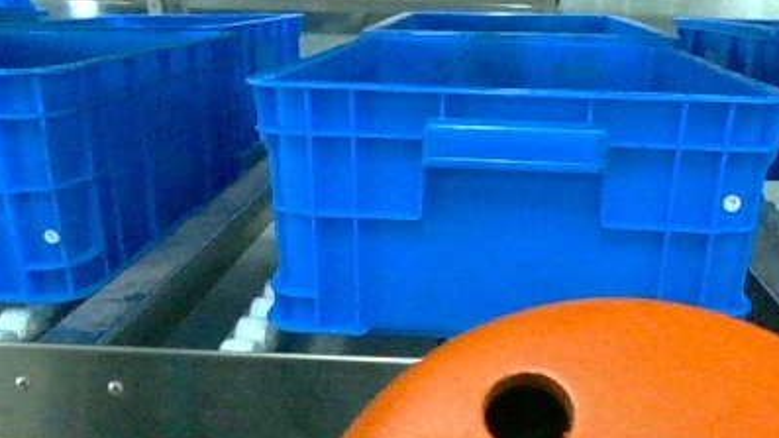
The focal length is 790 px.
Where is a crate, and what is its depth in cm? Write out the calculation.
Location: (466, 179)
Edges: (274, 188), (762, 176)
Size in the image = √((762 − 274)² + (188 − 176)²) = 488 px
Real size ≈ 29.0 cm
Depth = focal length × real size / size in the image = 790 × 29.0 / 488 = 46.9 cm
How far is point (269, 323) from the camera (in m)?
0.549
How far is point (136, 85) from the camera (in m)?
0.619
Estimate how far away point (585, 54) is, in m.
0.824
